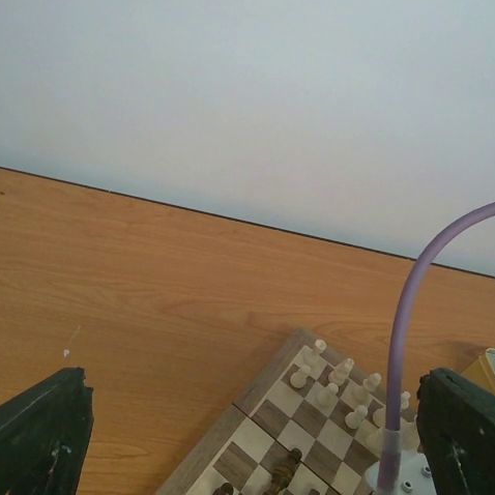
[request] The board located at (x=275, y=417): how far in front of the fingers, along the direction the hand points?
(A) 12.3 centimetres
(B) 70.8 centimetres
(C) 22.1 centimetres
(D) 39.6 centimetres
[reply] (C)
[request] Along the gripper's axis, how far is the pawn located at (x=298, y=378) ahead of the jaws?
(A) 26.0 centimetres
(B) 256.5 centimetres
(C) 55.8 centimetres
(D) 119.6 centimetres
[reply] (A)
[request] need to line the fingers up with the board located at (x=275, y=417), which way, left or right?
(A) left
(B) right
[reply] (B)
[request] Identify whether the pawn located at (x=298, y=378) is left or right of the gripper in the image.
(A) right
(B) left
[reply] (A)
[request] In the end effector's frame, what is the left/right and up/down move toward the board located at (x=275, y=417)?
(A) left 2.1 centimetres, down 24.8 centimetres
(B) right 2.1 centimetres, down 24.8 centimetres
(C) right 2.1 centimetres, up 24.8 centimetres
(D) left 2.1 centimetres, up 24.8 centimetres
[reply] (B)
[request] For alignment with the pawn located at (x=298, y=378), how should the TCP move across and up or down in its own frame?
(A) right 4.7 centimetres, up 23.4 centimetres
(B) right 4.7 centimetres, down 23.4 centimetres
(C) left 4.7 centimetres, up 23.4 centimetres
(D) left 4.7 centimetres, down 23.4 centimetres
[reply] (B)
